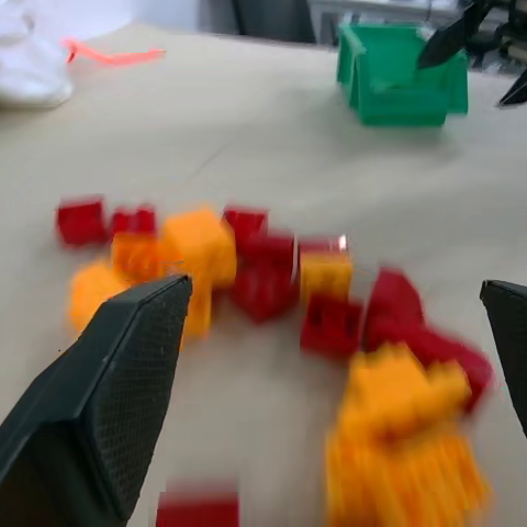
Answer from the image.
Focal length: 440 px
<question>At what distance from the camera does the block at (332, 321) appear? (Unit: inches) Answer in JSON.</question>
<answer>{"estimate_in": 9.2}</answer>
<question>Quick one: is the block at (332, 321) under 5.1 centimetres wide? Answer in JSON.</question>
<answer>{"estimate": true}</answer>
